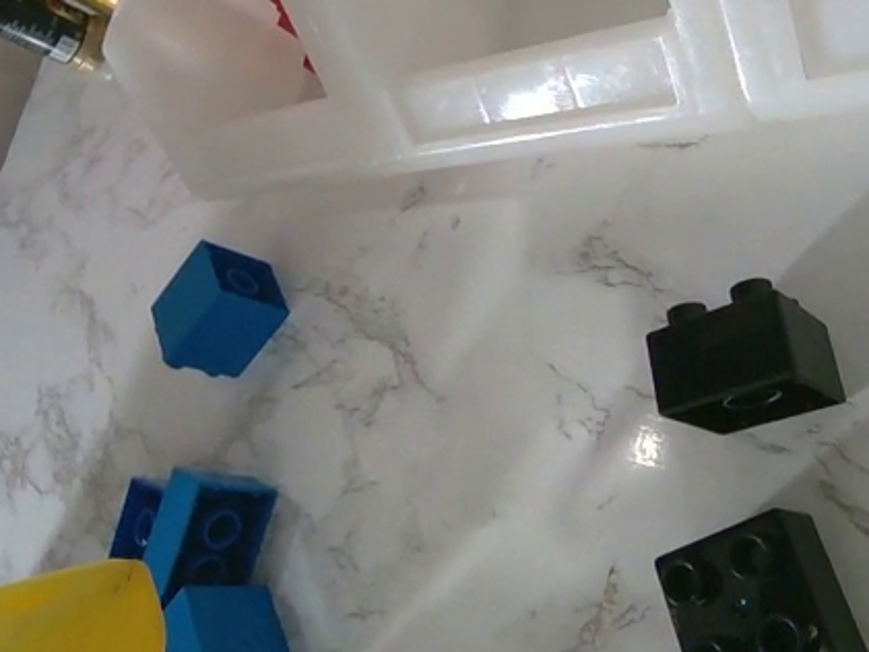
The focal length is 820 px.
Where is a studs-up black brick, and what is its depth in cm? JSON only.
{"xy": [758, 609], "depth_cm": 16.2}
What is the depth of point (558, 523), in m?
0.219
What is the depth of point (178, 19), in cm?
31.5
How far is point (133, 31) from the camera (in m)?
0.303
